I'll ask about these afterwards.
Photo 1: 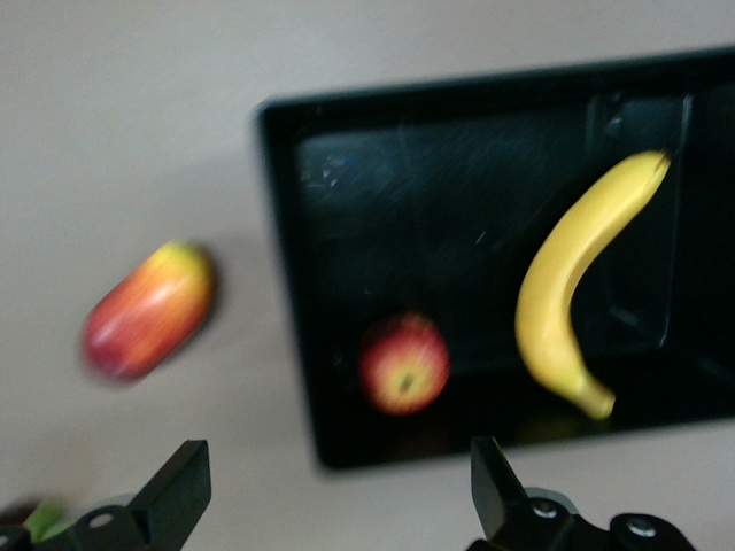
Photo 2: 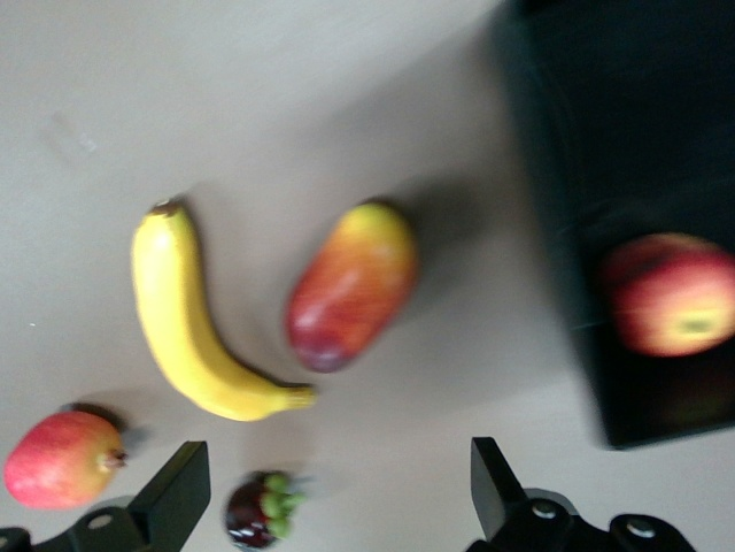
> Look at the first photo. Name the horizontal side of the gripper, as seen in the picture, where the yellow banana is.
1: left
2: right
2
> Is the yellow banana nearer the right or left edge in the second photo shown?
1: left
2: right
1
